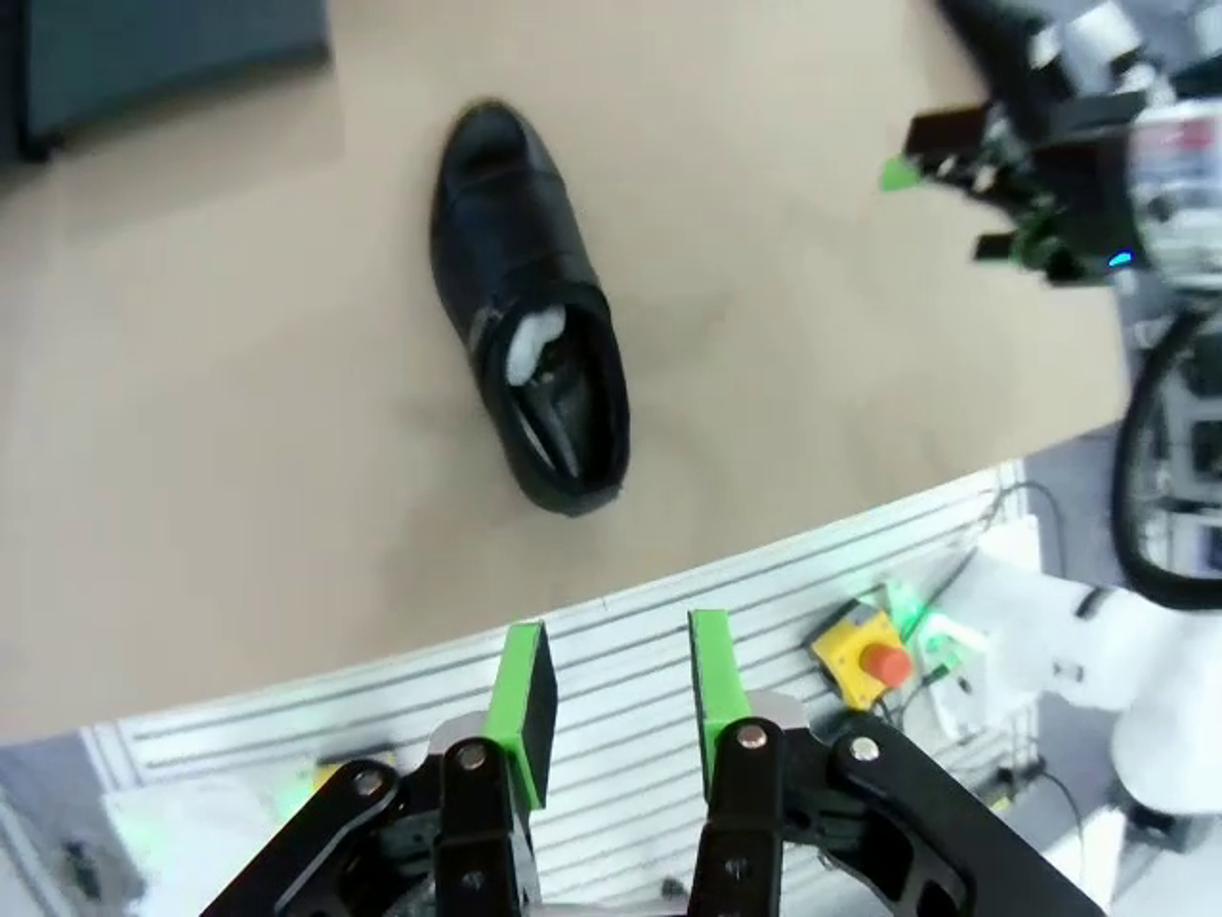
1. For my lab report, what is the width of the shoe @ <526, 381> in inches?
The shoe @ <526, 381>: about 3.4 inches.
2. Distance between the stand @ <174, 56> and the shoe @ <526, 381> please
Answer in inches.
roughly 12.4 inches
